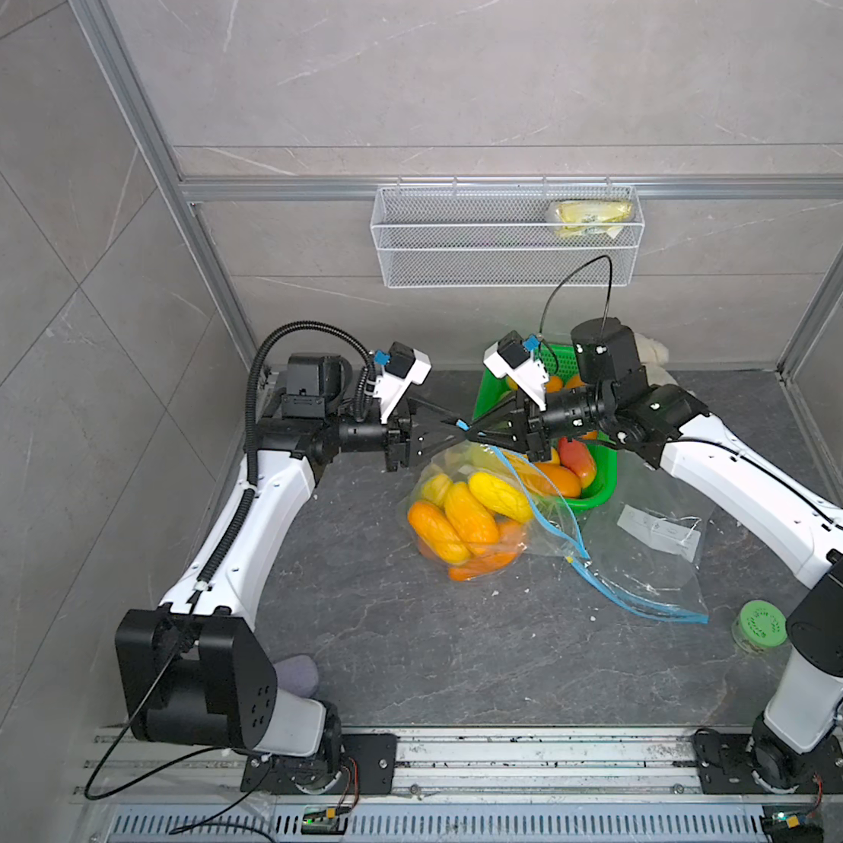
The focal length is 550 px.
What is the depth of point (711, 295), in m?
1.120
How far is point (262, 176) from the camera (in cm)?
93.5
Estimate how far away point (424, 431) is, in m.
0.664
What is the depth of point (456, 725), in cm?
79.0
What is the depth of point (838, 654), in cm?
48.0
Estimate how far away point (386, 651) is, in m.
0.850
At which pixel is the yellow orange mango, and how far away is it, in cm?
(432, 526), 83.5 cm
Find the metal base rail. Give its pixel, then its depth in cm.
(160, 785), 75.1 cm
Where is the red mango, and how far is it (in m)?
(575, 456), 1.022 m
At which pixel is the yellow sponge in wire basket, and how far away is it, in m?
(573, 217), 0.869 m
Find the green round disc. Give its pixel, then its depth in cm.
(768, 621), 83.2 cm
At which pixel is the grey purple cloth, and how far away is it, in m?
(300, 674), 0.804 m
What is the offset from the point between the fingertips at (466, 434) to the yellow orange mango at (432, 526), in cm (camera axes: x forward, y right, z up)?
13.8, -5.9, -14.2
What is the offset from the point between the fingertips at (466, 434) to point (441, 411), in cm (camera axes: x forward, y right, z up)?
3.1, -3.5, 3.0
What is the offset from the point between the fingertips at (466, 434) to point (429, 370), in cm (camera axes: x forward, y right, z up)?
-4.6, -4.1, 7.8
